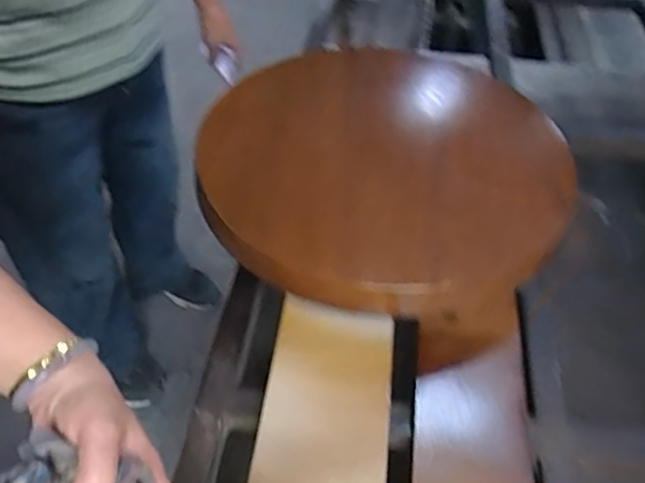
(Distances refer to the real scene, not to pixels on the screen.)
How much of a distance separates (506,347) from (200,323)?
0.962 m

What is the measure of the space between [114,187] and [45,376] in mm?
768

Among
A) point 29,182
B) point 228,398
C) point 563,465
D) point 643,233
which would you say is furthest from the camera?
point 643,233

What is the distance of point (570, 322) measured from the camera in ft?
2.837

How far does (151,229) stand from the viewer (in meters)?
1.275

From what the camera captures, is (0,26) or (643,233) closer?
(0,26)

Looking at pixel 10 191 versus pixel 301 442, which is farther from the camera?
pixel 10 191

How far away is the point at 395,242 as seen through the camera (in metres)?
0.569

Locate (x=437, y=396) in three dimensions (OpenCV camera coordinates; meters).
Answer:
(0.109, 0.146, 0.544)

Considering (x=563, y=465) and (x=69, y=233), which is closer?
(x=563, y=465)

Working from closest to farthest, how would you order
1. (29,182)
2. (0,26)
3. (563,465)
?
1. (563,465)
2. (0,26)
3. (29,182)

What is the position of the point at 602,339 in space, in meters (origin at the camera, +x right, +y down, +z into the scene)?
(0.410, 0.144, 0.835)

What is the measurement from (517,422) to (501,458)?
37mm

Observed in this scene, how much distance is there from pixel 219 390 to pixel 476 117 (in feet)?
1.539

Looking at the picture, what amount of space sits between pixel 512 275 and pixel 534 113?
283 millimetres

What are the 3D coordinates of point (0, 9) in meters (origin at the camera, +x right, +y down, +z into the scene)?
(-0.347, -0.250, 0.645)

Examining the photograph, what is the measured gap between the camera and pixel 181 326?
54.22 inches

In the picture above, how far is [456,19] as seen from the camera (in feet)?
7.437

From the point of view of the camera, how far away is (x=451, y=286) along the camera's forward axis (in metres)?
0.550

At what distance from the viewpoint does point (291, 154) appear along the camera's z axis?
68.9 cm

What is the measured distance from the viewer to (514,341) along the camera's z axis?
559 millimetres

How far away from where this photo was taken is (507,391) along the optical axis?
0.541 m

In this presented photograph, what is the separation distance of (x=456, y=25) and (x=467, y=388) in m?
2.065
